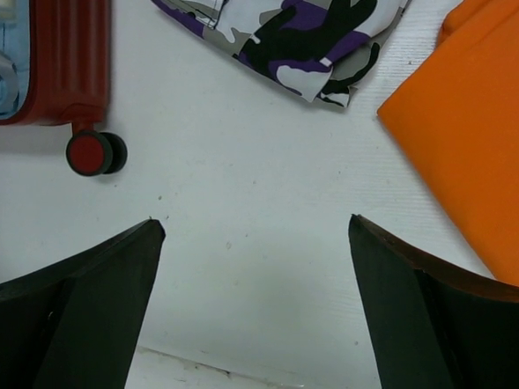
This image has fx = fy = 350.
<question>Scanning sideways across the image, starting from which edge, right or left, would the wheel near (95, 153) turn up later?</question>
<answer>right</answer>
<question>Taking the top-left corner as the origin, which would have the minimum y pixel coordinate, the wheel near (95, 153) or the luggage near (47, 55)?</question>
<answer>the luggage</answer>
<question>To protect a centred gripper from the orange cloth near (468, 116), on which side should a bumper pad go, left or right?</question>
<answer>right</answer>
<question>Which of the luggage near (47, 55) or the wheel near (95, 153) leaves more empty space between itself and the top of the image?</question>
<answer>the wheel</answer>
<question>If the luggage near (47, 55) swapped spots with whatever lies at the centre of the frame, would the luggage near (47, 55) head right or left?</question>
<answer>right</answer>
